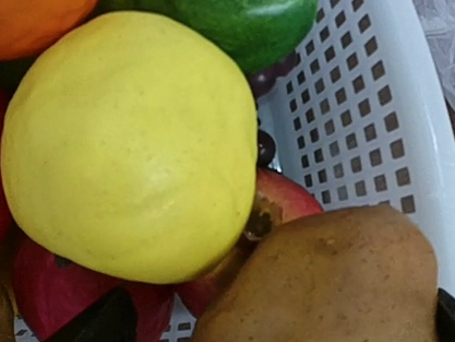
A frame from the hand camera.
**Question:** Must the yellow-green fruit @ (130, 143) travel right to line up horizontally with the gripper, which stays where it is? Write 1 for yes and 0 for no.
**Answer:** 1

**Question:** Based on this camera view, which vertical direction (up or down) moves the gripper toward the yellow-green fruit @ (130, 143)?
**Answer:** Up

